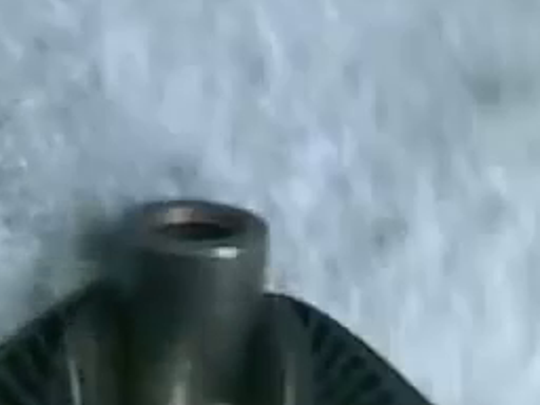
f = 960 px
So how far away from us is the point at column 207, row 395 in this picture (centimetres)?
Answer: 11.2
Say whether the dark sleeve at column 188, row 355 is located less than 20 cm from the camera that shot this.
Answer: yes
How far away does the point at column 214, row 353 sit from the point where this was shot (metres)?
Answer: 0.110
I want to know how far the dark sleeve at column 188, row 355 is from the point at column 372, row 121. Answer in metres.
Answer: 0.037
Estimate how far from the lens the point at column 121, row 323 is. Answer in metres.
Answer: 0.113
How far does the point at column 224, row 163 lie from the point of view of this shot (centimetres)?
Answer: 11.9
